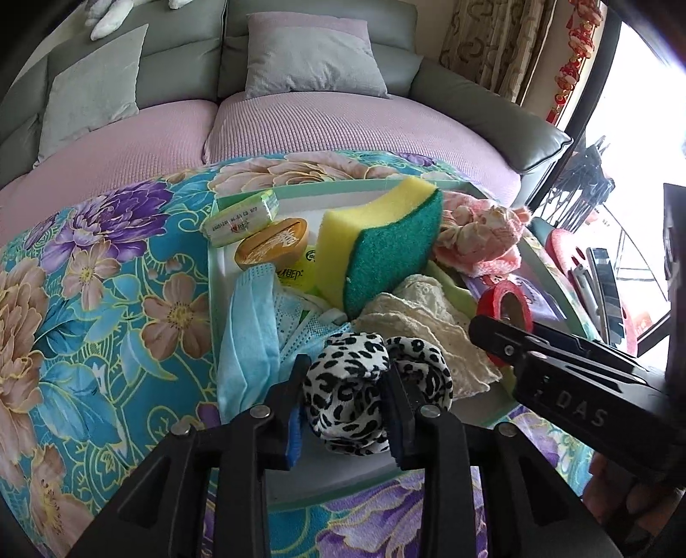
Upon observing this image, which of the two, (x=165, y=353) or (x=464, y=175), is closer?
(x=165, y=353)

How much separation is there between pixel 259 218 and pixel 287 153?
223 millimetres

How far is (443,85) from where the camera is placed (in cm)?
70.3

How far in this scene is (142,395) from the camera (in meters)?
0.129

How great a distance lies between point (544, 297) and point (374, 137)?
384 millimetres

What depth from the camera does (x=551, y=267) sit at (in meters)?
0.255

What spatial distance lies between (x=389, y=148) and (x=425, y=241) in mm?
320

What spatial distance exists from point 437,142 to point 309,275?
19.48 inches

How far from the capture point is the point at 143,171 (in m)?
0.283

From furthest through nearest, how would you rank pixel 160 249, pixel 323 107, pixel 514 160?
pixel 514 160
pixel 323 107
pixel 160 249

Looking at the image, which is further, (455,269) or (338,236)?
(455,269)

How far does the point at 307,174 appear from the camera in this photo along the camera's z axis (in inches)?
11.42

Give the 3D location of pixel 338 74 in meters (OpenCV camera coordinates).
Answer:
(-0.010, -0.600, 0.527)

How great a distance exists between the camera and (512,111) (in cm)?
56.0

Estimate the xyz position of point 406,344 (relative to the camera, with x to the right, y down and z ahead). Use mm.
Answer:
(30, 23, 119)

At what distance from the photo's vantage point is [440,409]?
0.076m

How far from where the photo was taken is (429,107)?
70.6 centimetres

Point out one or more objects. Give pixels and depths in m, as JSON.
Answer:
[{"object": "spotted scrunchie", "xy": [356, 386], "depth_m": 0.097}]
